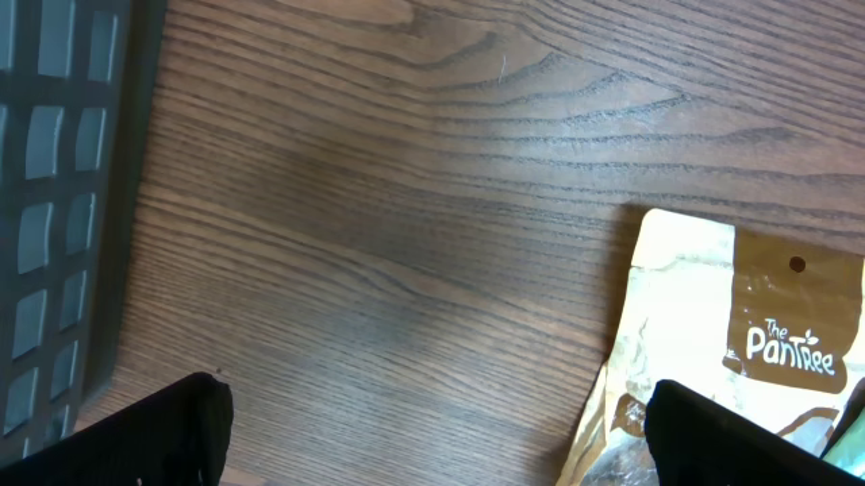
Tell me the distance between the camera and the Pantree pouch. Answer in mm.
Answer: It's roughly 193 mm from the lens.
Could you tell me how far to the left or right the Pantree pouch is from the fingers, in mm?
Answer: About 136 mm right.
